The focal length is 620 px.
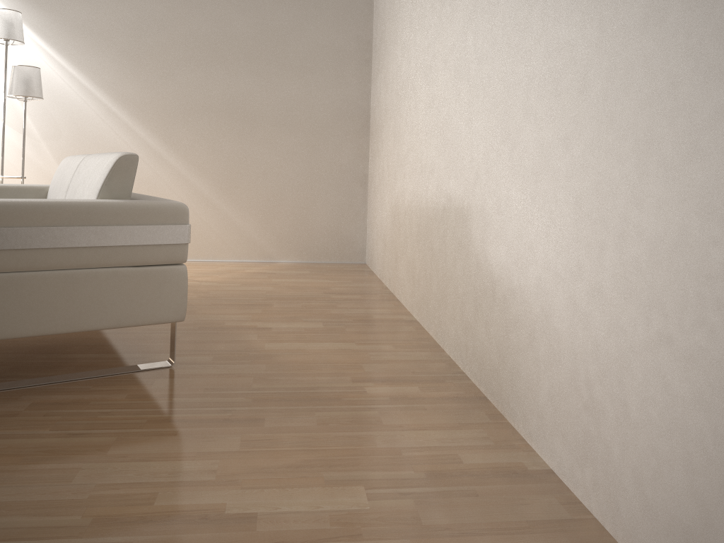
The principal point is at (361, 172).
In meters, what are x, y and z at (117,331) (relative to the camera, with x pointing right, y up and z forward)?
(-1.02, -0.66, 2.58)

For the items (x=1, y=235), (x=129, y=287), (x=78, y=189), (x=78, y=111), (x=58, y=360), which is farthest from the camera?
(x=78, y=111)

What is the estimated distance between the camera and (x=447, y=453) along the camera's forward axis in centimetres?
154

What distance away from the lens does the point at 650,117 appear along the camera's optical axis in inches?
44.0

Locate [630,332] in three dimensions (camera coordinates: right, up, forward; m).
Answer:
(0.50, -0.30, 1.16)

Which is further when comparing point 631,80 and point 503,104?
point 503,104

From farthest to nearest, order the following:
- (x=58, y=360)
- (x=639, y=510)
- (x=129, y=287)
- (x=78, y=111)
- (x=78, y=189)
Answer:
(x=78, y=111) → (x=78, y=189) → (x=58, y=360) → (x=129, y=287) → (x=639, y=510)

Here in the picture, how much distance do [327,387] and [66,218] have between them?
37.7 inches

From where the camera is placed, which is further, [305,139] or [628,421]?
[305,139]

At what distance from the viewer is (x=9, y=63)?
14.7 ft

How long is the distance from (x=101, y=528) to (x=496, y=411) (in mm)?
1102

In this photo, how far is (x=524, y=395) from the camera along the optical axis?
1.65m

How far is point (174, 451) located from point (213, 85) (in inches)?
137

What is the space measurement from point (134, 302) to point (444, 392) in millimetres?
1019

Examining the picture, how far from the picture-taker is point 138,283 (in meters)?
1.94

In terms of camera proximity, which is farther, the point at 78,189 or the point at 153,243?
the point at 78,189

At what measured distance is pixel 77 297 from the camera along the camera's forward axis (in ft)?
6.08

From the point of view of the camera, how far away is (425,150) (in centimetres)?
290

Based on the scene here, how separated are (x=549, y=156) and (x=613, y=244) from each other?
0.36m

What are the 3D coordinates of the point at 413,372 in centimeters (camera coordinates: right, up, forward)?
(18, -70, 217)

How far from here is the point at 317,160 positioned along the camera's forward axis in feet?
15.6

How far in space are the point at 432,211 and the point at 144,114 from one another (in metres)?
2.75

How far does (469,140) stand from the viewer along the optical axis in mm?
2204
